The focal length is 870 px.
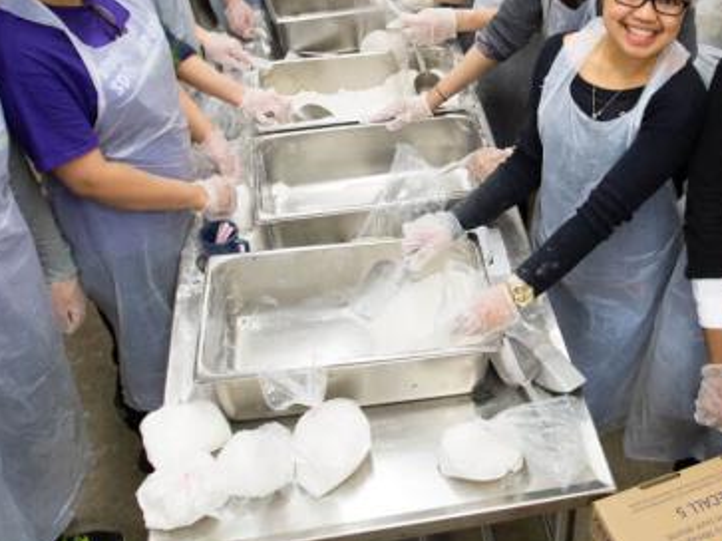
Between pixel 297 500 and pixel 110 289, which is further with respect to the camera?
pixel 110 289

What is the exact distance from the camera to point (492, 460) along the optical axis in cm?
151

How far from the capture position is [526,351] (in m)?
1.65

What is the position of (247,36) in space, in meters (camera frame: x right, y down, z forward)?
(-0.35, -0.75, 2.87)

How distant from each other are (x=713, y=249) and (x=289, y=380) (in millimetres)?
805

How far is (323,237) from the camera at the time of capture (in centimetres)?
201

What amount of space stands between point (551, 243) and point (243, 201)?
78cm

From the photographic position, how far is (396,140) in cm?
222

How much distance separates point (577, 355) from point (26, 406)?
109 centimetres

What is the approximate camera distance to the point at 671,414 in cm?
196

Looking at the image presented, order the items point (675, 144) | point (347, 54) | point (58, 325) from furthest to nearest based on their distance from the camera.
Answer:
1. point (347, 54)
2. point (58, 325)
3. point (675, 144)

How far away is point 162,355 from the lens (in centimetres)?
212

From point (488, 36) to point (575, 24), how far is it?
10.1 inches

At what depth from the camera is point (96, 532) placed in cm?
245

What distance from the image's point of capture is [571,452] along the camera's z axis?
1.54 metres

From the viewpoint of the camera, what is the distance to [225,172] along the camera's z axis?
2087 mm

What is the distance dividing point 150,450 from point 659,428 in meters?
1.12

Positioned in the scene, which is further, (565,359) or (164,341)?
(164,341)

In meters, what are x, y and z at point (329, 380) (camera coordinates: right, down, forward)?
(-0.04, 0.18, 1.61)

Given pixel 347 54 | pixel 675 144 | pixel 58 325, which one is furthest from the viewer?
pixel 347 54

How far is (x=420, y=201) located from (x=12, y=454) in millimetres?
866

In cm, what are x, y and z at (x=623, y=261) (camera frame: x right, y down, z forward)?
(55, -1, 180)

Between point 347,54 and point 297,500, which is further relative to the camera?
point 347,54
